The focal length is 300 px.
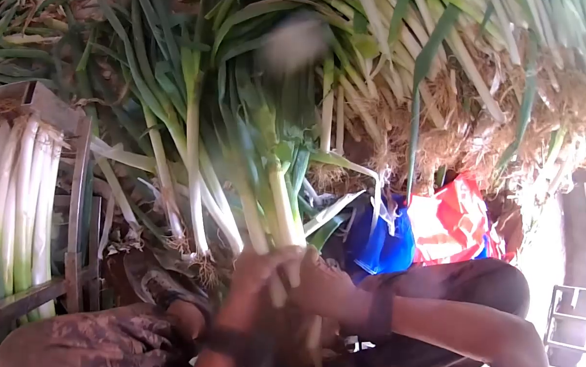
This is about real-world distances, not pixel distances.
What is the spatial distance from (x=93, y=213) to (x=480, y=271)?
76.6 centimetres

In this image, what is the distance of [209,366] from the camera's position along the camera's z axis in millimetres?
302

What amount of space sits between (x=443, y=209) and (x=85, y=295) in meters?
0.978

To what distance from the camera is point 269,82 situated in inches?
26.23

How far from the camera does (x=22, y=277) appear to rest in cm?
29.5

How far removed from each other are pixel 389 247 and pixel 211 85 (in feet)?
1.853

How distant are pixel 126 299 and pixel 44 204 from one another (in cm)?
32.1

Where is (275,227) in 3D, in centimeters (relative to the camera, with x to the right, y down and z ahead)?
(-3.0, 7.5, 50.0)

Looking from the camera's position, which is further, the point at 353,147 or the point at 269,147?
the point at 353,147

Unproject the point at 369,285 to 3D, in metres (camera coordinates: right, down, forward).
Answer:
(0.154, 0.191, 0.544)

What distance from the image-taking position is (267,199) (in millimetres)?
523

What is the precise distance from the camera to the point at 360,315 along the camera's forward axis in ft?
1.129

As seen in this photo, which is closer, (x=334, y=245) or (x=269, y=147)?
(x=269, y=147)

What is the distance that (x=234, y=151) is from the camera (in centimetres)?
56.7

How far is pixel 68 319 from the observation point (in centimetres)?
21.3

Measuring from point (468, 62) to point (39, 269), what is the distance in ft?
2.833

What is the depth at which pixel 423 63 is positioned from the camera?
1.716 ft

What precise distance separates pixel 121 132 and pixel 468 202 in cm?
100.5

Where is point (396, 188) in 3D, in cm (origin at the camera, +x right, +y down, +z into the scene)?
(29.3, 0.8, 80.7)

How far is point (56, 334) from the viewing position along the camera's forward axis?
0.625ft
